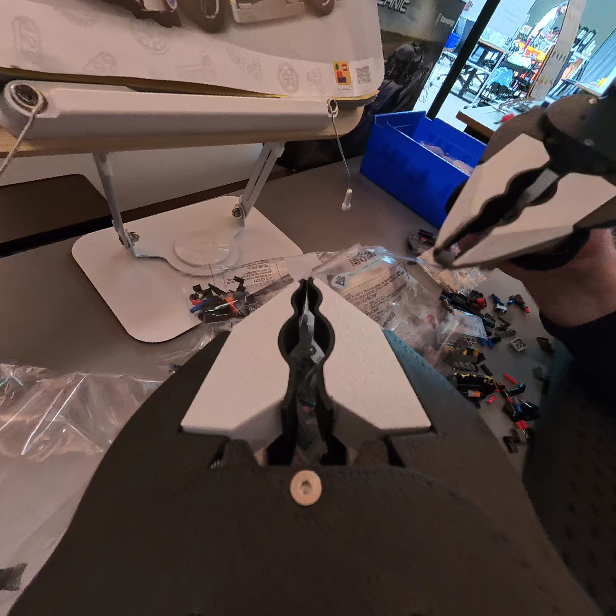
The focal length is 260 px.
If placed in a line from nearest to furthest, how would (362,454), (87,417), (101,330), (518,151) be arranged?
(362,454)
(518,151)
(87,417)
(101,330)

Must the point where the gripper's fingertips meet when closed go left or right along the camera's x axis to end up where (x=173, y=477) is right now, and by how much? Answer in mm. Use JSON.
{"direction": "left", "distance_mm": 28}

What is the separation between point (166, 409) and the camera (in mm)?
68

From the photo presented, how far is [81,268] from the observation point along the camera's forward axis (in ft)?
0.881

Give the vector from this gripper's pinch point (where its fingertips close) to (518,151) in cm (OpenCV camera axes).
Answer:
(13.0, -8.1, 0.8)

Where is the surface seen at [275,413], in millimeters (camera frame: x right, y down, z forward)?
(-9, 28, 69)

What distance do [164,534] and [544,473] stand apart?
0.344 metres

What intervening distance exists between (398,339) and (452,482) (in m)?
0.046

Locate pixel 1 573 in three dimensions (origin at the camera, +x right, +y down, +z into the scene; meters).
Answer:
(-0.174, 0.151, 0.147)

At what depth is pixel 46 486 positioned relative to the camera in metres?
0.171

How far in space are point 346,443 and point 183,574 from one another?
4.5 centimetres

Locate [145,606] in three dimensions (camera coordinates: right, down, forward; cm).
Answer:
(-2.3, 4.2, 3.7)

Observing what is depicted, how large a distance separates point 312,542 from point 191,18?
23.8 centimetres

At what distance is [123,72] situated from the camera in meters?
0.131

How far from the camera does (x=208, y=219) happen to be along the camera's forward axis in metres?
0.350

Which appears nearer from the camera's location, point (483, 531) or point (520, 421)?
point (483, 531)

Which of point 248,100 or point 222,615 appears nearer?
point 222,615

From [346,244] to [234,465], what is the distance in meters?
0.380

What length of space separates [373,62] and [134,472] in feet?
1.039

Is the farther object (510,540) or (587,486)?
(587,486)

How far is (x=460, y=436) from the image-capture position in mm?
62

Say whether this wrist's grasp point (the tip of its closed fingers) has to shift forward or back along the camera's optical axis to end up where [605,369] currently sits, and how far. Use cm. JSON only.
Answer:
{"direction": "forward", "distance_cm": 11.8}

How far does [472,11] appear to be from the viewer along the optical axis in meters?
3.983

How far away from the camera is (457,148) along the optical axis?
57.2 centimetres

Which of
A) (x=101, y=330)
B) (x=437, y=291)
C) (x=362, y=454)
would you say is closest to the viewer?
(x=362, y=454)

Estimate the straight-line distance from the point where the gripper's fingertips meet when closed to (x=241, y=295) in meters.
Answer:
0.147

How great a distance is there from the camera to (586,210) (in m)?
0.140
